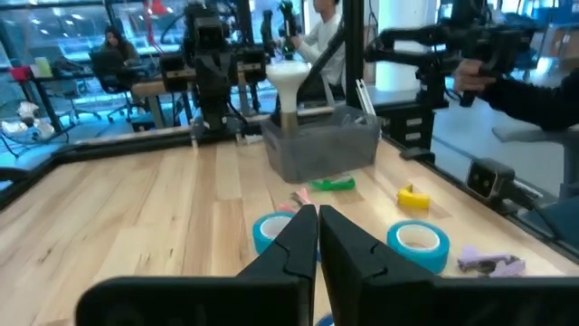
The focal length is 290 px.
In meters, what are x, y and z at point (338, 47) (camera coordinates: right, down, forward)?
(0.116, -0.288, 0.712)

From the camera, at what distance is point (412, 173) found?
49.4 centimetres

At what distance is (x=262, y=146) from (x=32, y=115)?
4.135 m

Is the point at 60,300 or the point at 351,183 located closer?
the point at 60,300

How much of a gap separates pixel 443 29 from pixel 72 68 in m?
4.232

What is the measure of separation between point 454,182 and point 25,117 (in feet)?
14.927

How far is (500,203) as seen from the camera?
381 millimetres

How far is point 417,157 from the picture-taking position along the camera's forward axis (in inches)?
21.37

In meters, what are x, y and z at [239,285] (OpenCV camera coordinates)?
(-0.006, 0.014, 0.035)

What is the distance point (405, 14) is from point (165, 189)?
4.077 meters

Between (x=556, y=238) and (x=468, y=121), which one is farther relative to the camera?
(x=468, y=121)

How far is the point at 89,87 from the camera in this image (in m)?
3.810

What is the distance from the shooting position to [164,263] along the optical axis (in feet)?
1.128

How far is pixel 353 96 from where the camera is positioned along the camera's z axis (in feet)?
2.448

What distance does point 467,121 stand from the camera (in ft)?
10.796

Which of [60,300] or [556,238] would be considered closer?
[60,300]

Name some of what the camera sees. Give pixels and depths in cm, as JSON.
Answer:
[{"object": "tape roll", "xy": [417, 245], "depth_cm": 30.4}]

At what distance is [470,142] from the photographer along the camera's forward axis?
275.1 centimetres
